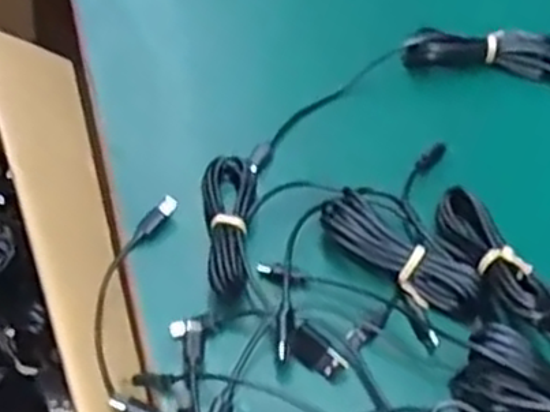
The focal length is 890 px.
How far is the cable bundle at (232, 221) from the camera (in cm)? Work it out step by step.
Opposite edges: (229, 156), (229, 303)
True span ≈ 7.7 cm
Apparent span = 303 - 156 = 147 px
Distance = focal length · true span / apparent span = 890 · 7.7 / 147 = 46.6 cm
